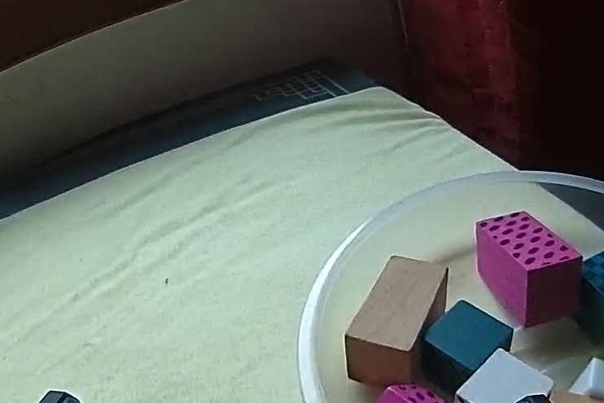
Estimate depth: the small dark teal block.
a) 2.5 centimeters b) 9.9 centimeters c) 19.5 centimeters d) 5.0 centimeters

c

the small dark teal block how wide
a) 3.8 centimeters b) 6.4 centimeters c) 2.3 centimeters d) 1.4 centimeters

a

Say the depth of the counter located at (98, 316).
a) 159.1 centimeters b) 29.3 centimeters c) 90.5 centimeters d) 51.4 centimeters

b

